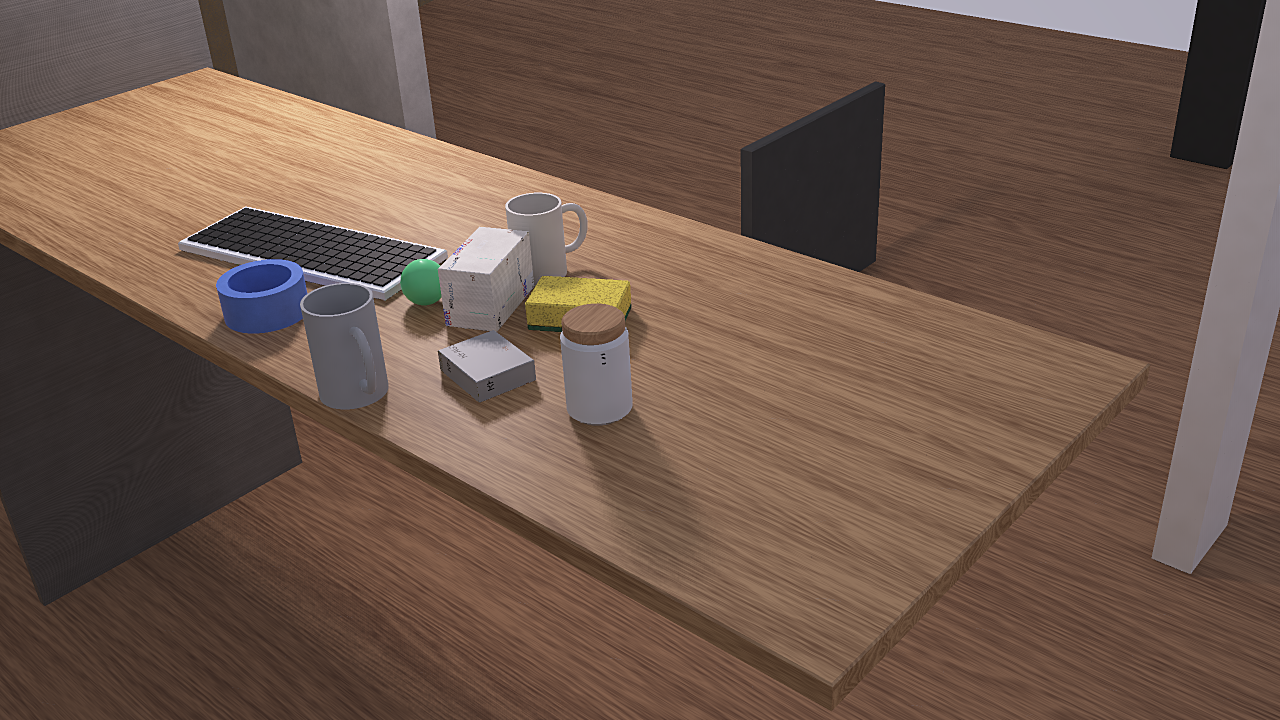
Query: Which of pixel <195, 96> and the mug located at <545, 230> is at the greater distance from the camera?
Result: pixel <195, 96>
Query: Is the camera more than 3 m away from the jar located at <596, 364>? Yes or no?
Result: no
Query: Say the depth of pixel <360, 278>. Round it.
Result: ~1.6 m
